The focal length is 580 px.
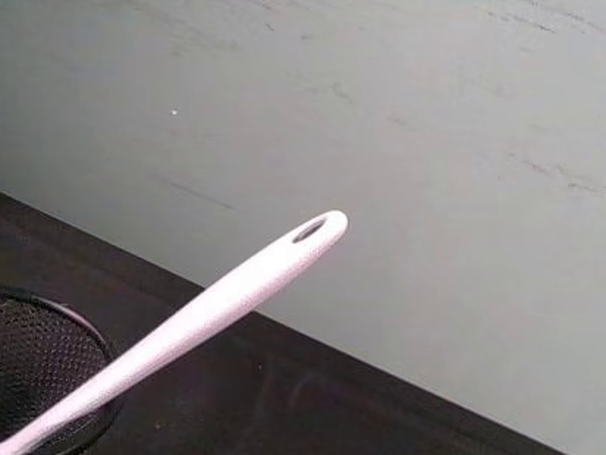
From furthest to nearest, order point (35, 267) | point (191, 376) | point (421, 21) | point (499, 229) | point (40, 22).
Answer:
point (40, 22) > point (499, 229) > point (421, 21) > point (35, 267) > point (191, 376)

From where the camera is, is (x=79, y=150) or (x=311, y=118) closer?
(x=311, y=118)

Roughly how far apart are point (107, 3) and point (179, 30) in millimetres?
102

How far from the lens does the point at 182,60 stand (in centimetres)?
72.2

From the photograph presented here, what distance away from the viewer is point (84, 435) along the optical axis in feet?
0.515

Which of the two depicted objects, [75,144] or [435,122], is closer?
[435,122]

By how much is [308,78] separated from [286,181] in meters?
0.127

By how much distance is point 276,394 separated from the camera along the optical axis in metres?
0.362

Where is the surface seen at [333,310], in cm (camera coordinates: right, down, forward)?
(4.0, 11.1, 77.3)

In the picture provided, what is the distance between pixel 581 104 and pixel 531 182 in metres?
0.093

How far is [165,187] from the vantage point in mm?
776

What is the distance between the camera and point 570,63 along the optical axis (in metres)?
0.630

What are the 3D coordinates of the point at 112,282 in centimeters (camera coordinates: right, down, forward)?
(-13.6, 3.9, 40.2)

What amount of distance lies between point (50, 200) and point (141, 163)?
0.167 metres

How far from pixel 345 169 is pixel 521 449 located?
40.0 cm

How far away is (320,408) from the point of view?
366 mm

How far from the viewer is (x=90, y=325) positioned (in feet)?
0.673

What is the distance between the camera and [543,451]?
0.401 meters

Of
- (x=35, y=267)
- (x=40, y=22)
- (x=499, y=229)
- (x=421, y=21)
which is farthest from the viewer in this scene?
(x=40, y=22)

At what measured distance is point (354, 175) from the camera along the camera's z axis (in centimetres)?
71.3

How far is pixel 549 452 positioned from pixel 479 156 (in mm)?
363

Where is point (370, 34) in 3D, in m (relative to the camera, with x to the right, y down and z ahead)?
(0.074, -0.213, 0.664)

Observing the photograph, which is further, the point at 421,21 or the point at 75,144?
the point at 75,144
